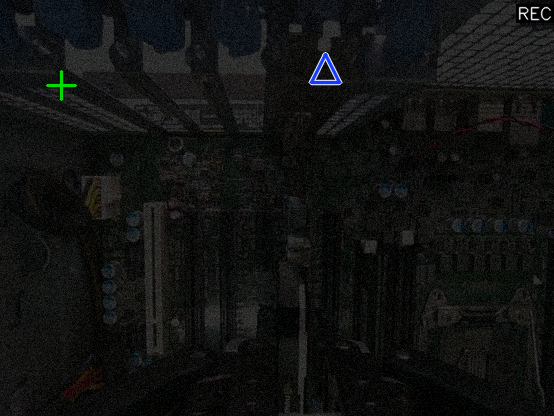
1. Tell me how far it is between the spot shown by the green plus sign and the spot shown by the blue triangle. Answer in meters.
0.077 m
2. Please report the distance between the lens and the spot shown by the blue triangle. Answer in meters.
0.093 m
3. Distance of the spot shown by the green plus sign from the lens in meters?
0.100 m
